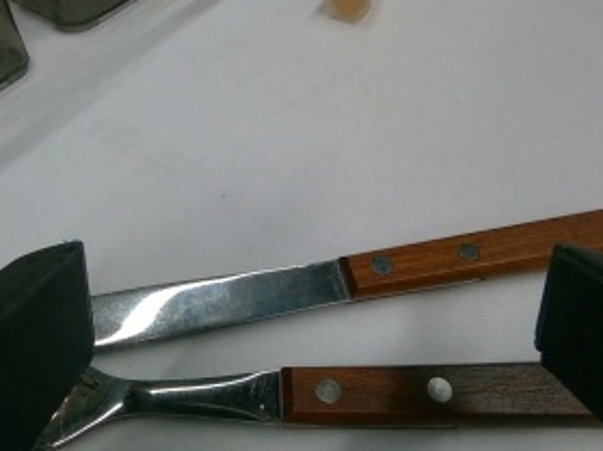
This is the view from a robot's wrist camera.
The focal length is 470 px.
Prompt: Please report the distance between the lens and the surface at (x=245, y=290). (in inches) Number only.
Response: 5.1

Prompt: Is the surface at (x=132, y=16) at less than 10 inches from the camera? Answer yes or no.
Response: yes

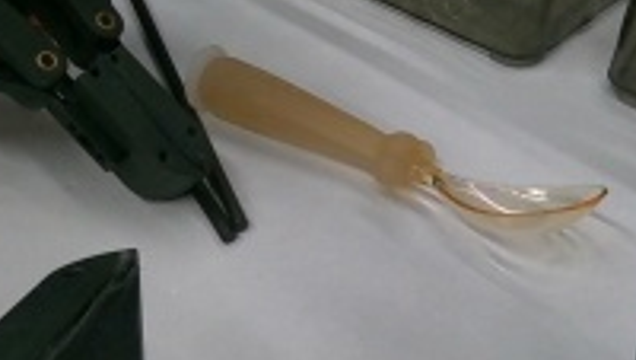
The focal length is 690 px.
Prompt: Please report the distance between the lens and the surface at (x=427, y=250). (in inches) Number only.
Response: 7.1

Prompt: Is the surface at (x=380, y=113) at less than 3.7 inches from the camera? Answer yes or no.
Response: no

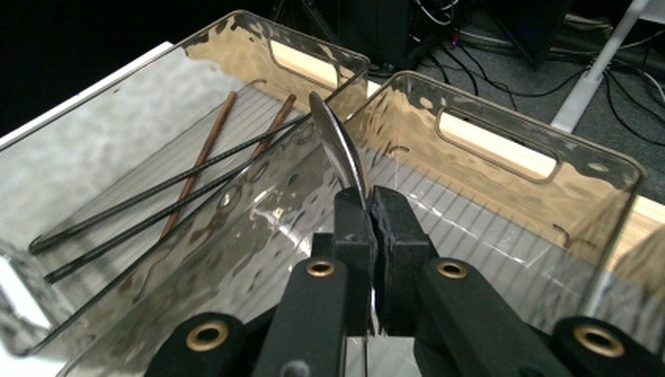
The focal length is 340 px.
Prompt: Please report the distance between the lens and the surface at (x=512, y=49). (in inches) Number only.
Response: 56.9

Prompt: Is the surface at (x=639, y=102) at less than 20 inches from the camera? Answer yes or no.
Response: no

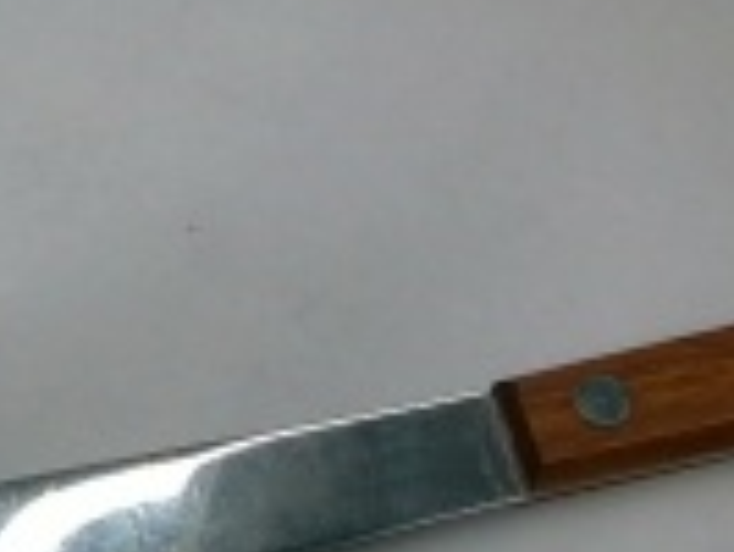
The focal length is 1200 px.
Prompt: Please report the distance between the lens and the surface at (x=687, y=41). (in inches) Number only.
Response: 6.7

Prompt: Is the surface at (x=295, y=449) at less than 9 inches from the camera? Answer yes or no.
Response: yes

